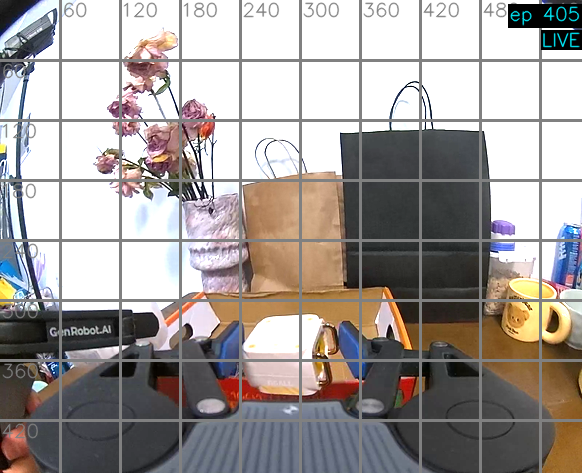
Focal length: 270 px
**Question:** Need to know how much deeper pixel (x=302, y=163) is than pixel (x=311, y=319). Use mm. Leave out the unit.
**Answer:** 408

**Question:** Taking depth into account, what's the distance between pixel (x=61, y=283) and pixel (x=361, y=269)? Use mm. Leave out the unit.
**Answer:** 1576

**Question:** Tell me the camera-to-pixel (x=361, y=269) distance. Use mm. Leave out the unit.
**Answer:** 449

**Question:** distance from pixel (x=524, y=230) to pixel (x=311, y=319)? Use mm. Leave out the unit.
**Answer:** 573

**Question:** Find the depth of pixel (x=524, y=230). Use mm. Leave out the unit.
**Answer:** 419

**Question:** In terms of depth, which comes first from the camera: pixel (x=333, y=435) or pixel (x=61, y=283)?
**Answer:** pixel (x=333, y=435)

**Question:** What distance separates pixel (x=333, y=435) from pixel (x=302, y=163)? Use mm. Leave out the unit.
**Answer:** 557

